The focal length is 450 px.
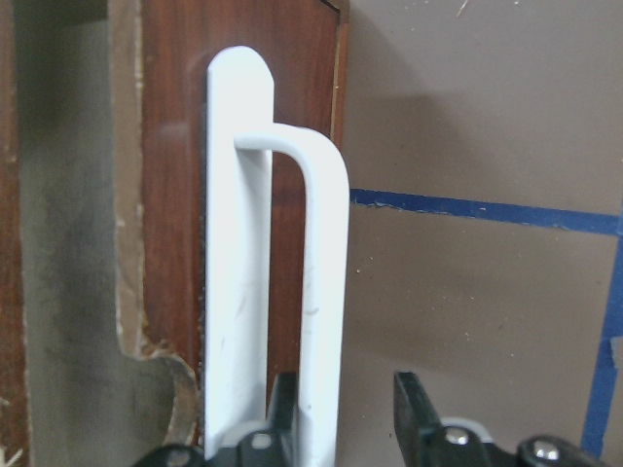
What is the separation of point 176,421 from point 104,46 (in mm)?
137

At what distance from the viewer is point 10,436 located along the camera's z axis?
0.133m

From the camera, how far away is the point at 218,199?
0.126 metres

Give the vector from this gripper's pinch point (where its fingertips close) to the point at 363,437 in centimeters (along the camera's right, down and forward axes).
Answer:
(2.2, 7.8, 14.2)

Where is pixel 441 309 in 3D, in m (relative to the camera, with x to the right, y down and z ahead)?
(0.076, 0.044, 0.267)

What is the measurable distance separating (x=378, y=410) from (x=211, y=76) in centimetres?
24.4

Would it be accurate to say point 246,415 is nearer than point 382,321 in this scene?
Yes

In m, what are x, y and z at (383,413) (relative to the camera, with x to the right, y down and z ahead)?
(0.046, 0.116, 0.294)

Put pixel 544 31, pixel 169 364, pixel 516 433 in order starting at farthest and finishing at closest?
pixel 516 433 > pixel 544 31 > pixel 169 364

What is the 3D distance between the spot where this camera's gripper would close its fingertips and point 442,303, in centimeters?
12.5

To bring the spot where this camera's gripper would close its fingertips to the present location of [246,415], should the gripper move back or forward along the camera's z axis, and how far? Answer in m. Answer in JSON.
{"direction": "back", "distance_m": 0.022}

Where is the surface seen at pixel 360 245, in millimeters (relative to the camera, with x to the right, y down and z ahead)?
(31, 7, 291)

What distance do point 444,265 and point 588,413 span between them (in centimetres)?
10.4

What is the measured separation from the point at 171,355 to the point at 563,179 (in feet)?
0.671

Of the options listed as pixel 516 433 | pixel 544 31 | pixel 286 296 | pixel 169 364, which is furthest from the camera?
pixel 516 433

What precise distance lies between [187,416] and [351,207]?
18.3 centimetres

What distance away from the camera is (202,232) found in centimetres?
13.2

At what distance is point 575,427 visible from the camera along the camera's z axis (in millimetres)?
235

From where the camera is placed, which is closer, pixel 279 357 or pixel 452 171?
pixel 279 357

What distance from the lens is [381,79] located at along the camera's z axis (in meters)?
0.273

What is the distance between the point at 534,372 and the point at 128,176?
23.0 cm

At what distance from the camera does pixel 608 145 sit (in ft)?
0.710

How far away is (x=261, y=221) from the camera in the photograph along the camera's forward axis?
13.8cm

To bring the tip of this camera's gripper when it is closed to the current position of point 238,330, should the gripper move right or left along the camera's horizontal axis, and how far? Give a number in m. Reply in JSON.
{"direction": "left", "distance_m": 0.034}

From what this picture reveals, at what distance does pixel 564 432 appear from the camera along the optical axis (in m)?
0.239

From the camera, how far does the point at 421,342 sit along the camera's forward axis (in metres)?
0.275

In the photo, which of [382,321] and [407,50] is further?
[382,321]
